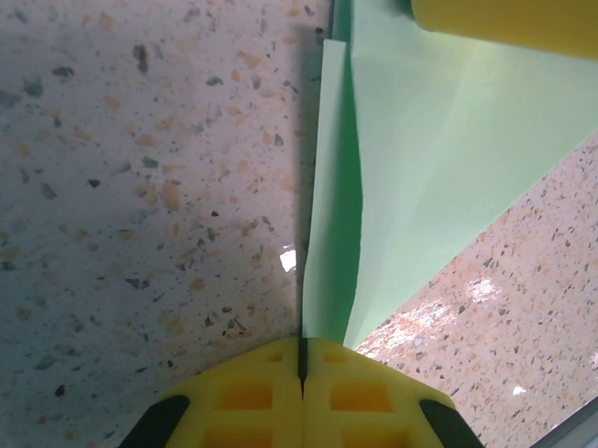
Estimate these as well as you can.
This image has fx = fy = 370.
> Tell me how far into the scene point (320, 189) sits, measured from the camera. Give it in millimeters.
84 millimeters
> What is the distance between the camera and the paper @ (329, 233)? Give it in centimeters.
8.8 centimeters
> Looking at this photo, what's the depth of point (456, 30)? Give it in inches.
2.5 inches
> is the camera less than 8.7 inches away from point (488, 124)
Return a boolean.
True
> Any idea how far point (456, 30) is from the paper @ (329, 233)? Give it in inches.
1.9 inches
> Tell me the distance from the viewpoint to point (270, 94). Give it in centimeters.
7.4 centimeters
